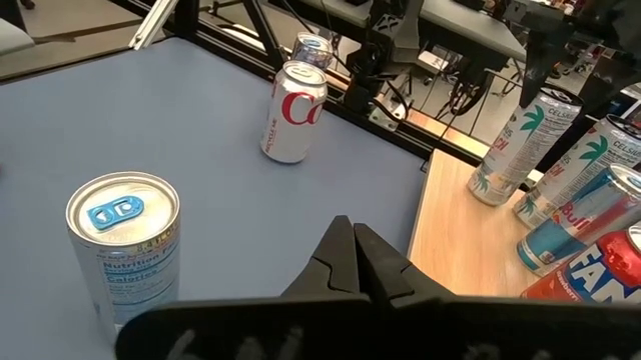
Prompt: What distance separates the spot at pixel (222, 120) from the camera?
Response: 47.3 cm

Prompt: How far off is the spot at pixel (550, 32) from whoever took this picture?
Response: 31.7 cm

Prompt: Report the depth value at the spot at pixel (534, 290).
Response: 30.7 cm

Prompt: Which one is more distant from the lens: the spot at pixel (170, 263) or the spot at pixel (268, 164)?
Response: the spot at pixel (268, 164)

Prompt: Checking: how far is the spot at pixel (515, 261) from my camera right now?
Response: 38.0 cm

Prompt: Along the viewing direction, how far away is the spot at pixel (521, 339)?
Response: 3.7 cm

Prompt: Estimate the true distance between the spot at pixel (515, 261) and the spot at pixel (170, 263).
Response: 37.0 cm

